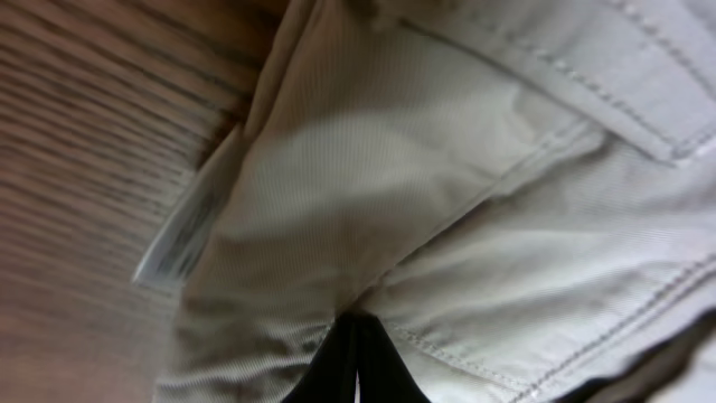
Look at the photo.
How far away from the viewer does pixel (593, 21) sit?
about 78 mm

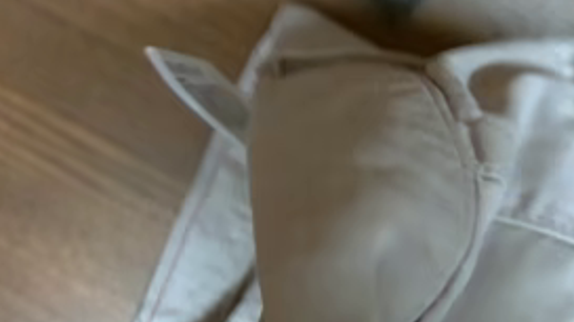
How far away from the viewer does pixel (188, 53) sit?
about 297 mm

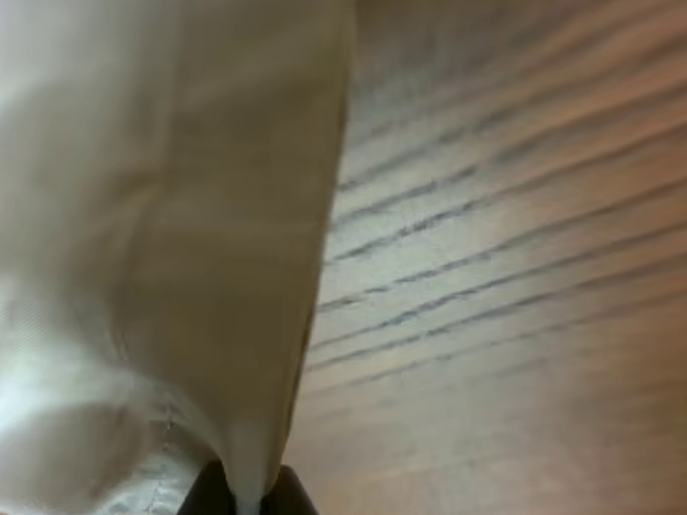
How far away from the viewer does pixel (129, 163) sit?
about 116 mm

